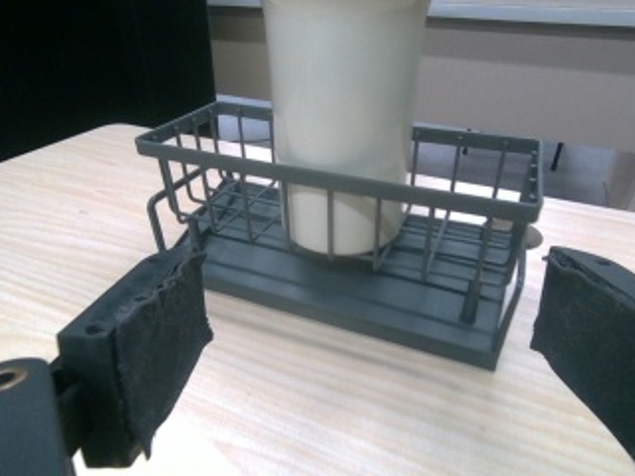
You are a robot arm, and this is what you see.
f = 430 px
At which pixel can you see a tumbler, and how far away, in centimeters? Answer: column 342, row 110, 21 cm
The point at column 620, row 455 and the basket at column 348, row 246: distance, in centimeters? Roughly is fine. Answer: About 17 cm.
